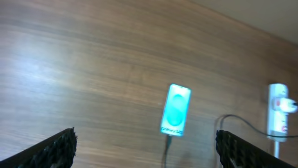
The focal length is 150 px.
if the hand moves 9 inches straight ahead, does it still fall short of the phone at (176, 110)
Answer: Yes.
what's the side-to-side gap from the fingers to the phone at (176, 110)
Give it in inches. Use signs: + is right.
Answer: +3.1
